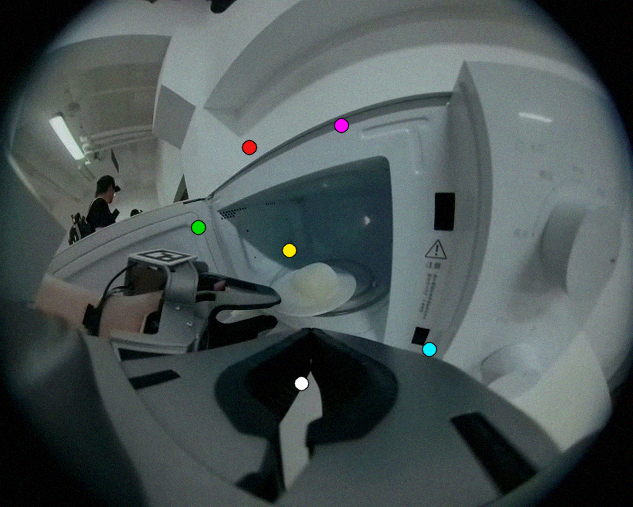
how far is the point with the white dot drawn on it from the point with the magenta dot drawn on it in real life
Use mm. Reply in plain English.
~166 mm
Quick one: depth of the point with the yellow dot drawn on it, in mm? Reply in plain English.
The camera is 417 mm from the point with the yellow dot drawn on it.
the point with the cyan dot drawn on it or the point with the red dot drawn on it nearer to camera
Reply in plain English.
Closer: the point with the cyan dot drawn on it
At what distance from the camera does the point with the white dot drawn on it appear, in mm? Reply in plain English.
72 mm.
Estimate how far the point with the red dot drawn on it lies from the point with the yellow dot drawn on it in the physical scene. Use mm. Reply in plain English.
It's about 507 mm.
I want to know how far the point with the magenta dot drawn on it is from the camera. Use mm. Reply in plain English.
Estimated at 81 mm.
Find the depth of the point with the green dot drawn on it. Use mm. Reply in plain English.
I'd say 218 mm.
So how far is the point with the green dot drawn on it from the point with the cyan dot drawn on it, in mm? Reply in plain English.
About 354 mm apart.
